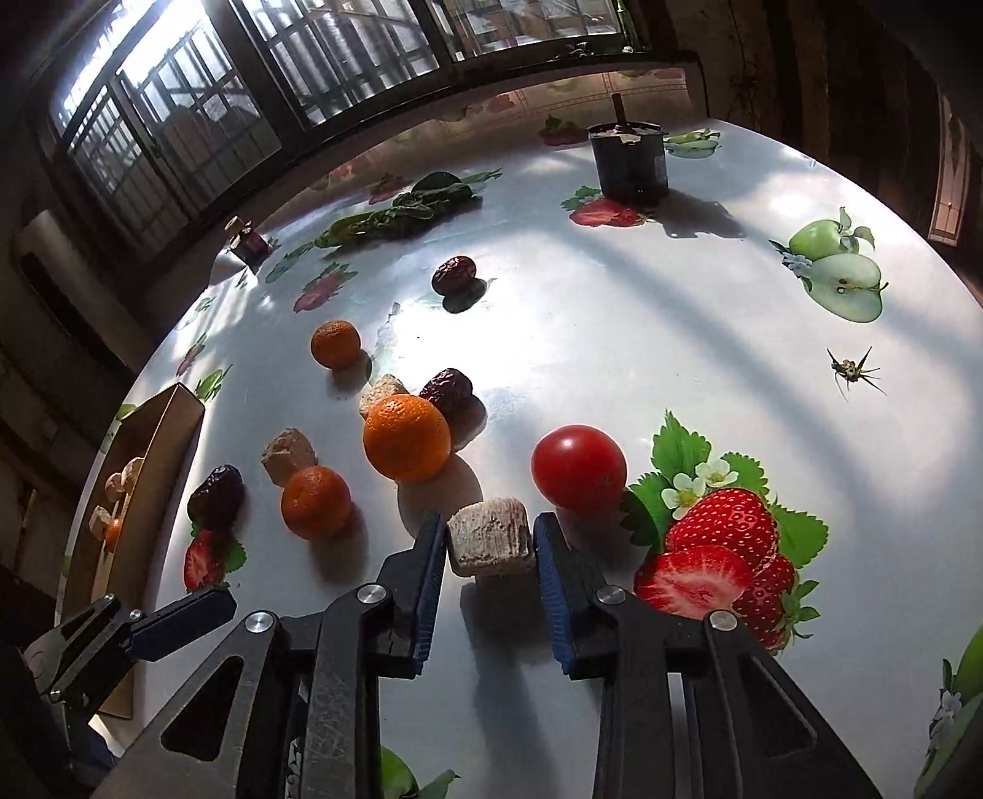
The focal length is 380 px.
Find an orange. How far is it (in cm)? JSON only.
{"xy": [404, 436], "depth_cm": 13.8}
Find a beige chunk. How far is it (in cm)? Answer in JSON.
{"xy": [489, 533], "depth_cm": 11.0}
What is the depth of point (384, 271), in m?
0.289
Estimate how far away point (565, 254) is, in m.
0.221
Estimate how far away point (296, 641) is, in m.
0.063
